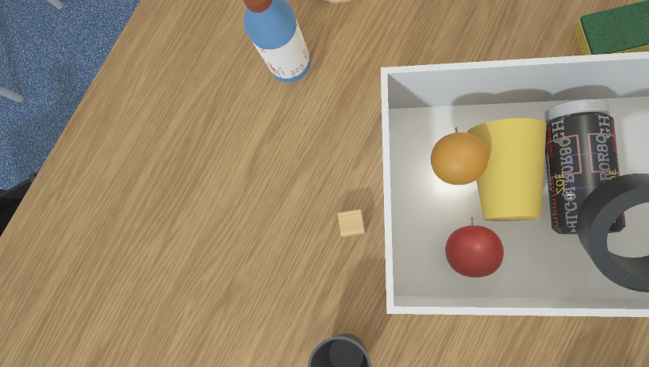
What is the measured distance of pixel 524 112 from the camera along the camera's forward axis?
22.21 inches

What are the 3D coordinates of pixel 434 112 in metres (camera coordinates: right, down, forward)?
(0.146, -0.095, 0.581)

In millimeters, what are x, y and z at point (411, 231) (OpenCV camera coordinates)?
(111, 62, 560)

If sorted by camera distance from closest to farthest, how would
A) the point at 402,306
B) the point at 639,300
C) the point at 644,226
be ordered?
the point at 402,306
the point at 639,300
the point at 644,226

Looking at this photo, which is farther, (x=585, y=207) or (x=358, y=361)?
(x=358, y=361)

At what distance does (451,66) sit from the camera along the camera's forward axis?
1.535 feet

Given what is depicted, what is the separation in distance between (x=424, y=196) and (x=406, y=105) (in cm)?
12.3

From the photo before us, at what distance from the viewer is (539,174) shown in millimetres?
482

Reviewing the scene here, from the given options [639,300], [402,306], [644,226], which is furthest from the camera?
[644,226]

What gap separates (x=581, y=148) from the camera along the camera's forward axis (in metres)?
0.48

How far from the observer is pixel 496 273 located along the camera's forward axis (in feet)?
1.76

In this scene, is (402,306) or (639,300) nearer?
(402,306)

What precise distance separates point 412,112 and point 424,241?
0.560 ft

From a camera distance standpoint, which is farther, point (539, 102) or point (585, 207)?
point (539, 102)

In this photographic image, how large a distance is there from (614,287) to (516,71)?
0.28 metres

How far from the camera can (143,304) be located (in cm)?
59.7

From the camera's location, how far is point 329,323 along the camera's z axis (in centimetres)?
55.8

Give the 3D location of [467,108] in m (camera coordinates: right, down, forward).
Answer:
(0.189, -0.098, 0.576)

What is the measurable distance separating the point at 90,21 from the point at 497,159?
165.2cm

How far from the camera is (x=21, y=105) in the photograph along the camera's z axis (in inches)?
63.31

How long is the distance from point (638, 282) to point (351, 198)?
32.0cm

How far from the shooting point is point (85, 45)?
161.2 centimetres

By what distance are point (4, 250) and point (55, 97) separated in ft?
3.78
